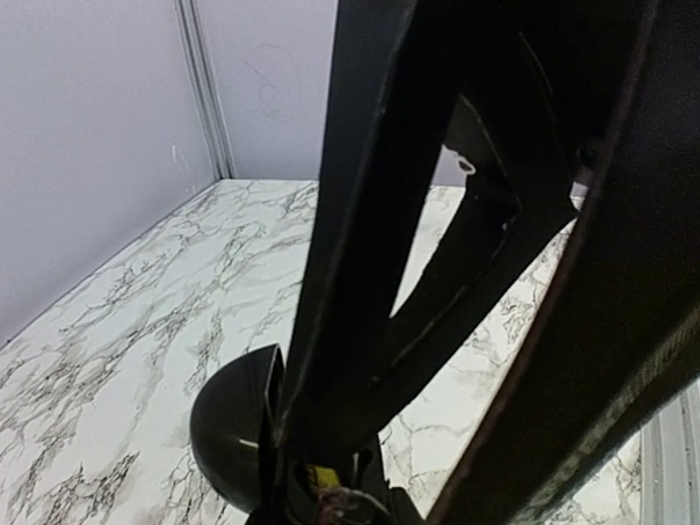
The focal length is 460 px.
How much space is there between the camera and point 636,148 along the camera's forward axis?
0.032 m

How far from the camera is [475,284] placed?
0.274ft

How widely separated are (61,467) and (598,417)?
0.430 meters

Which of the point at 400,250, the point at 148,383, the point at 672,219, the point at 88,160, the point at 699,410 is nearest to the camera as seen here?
the point at 672,219

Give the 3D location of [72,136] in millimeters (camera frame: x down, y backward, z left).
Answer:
(-193, -589, 418)

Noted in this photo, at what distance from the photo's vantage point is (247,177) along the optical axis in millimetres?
931

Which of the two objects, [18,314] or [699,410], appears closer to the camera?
[699,410]

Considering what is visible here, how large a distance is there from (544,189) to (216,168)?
0.897 metres

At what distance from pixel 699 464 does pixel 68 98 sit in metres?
0.851

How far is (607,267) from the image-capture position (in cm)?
3.4

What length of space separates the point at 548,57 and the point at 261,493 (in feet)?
0.300

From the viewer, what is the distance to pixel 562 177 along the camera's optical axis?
0.304 feet

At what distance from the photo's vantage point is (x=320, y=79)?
29.51 inches

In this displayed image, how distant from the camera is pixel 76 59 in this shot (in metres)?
0.567

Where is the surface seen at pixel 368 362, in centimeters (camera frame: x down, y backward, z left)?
(1.5, -6.9, -0.3)

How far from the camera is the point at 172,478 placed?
312mm

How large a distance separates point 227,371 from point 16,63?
2.133 feet

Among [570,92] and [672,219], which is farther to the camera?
[570,92]

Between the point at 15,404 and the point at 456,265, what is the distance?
511 millimetres

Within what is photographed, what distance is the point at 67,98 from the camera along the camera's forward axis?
1.858ft

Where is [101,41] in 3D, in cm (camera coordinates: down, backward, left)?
(-35.7, -60.0, 39.4)

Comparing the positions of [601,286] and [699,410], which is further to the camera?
[699,410]

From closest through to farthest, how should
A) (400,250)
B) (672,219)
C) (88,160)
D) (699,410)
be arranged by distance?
1. (672,219)
2. (400,250)
3. (699,410)
4. (88,160)
